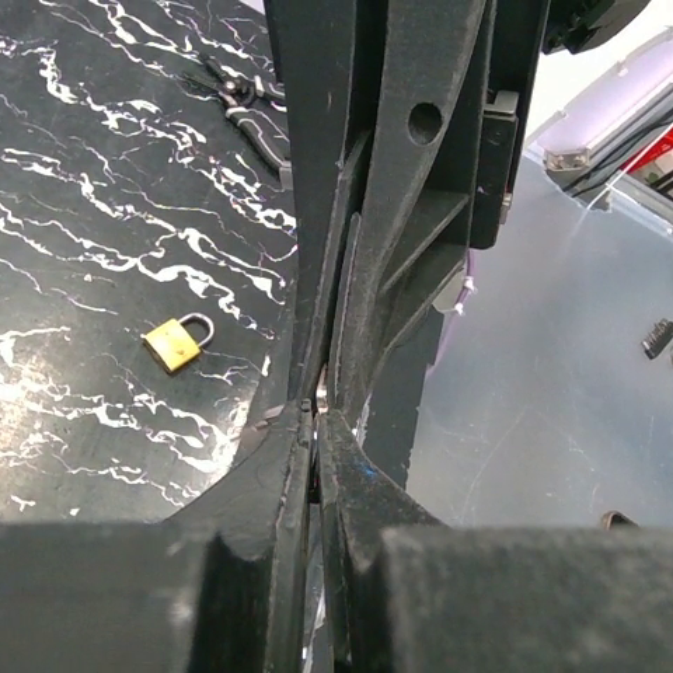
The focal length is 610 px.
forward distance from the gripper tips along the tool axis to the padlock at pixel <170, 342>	23.2 centimetres
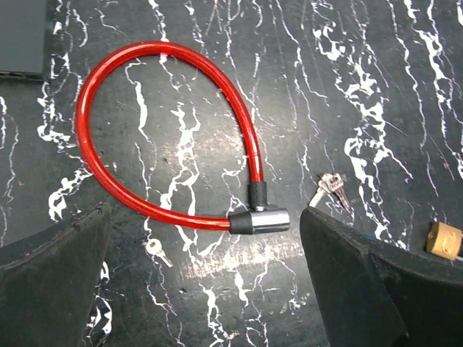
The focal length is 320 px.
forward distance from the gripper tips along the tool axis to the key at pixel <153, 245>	6.8 centimetres
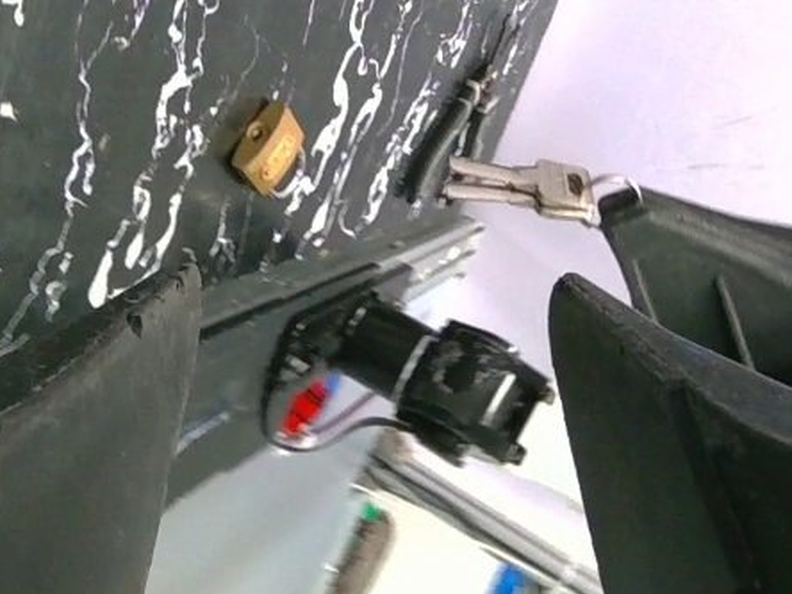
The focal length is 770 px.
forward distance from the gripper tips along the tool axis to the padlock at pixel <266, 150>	15.6 centimetres
